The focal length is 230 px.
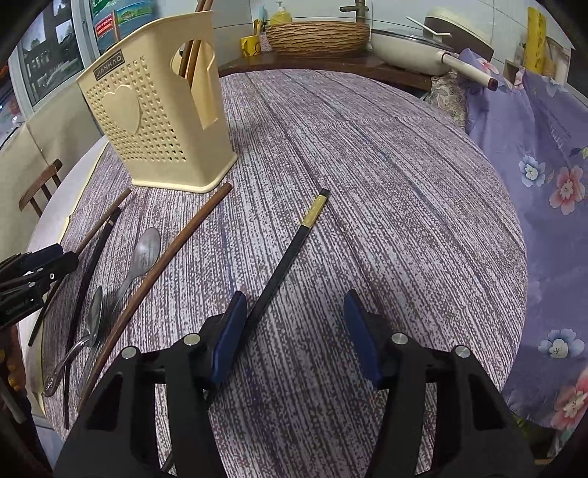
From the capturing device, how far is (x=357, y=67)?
0.50 metres

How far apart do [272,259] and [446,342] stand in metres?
0.12

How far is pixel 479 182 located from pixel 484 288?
0.14 meters

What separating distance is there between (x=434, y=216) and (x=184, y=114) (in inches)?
8.15

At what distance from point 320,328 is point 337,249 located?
53 millimetres

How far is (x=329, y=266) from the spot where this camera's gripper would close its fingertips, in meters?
0.03

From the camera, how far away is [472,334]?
0.10 meters

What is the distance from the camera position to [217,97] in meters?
0.16

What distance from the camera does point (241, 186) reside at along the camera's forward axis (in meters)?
0.19

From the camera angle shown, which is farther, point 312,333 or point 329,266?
point 329,266

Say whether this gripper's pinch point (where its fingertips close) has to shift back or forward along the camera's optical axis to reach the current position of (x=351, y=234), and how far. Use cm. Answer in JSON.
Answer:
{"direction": "forward", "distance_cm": 2.3}

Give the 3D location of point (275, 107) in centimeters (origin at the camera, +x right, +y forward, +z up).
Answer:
(-2.8, 29.3, 19.1)

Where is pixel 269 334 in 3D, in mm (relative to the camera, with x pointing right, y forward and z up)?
(-14, 117, -54)

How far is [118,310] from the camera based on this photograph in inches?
4.95

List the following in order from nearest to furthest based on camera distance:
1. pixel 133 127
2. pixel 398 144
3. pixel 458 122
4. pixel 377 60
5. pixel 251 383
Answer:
pixel 251 383 → pixel 133 127 → pixel 398 144 → pixel 458 122 → pixel 377 60

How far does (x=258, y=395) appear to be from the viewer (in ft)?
0.32

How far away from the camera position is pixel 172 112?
0.12 meters

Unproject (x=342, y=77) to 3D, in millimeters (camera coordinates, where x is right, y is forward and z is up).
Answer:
(105, 396, 350)

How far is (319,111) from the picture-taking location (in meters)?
0.28

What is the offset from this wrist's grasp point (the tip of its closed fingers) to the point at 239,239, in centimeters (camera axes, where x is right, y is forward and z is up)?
(-4.0, 2.7, 3.5)

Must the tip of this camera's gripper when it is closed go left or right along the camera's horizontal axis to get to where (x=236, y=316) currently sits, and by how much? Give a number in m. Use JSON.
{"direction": "left", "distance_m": 0.028}

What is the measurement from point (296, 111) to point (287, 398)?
0.32 metres

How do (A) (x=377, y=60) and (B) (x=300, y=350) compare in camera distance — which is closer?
(B) (x=300, y=350)

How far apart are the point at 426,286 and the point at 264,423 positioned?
0.12 metres

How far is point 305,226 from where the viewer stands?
15.7cm

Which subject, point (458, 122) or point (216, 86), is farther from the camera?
point (458, 122)

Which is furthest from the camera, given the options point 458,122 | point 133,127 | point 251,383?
point 458,122
